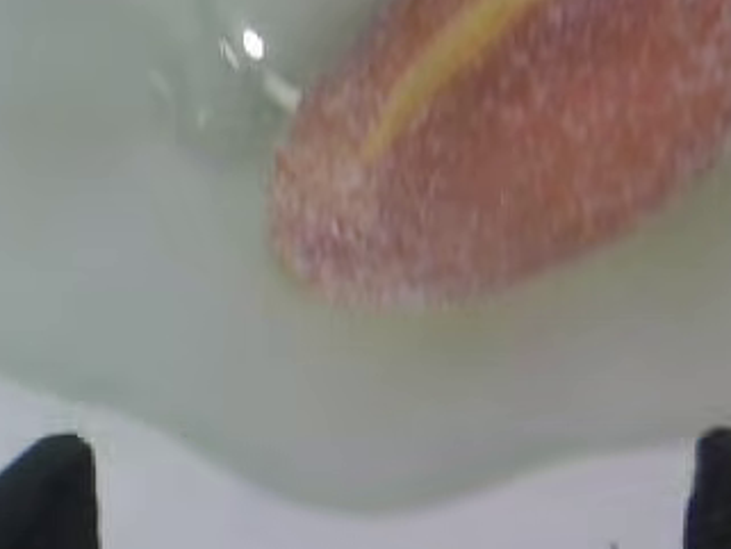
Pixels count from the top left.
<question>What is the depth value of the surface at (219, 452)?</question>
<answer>roughly 24.8 centimeters</answer>
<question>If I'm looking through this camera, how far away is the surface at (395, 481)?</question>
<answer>roughly 24.8 centimeters</answer>
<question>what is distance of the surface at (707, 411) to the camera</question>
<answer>roughly 24.6 centimeters</answer>
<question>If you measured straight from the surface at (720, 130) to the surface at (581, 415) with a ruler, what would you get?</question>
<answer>roughly 8.1 centimeters</answer>
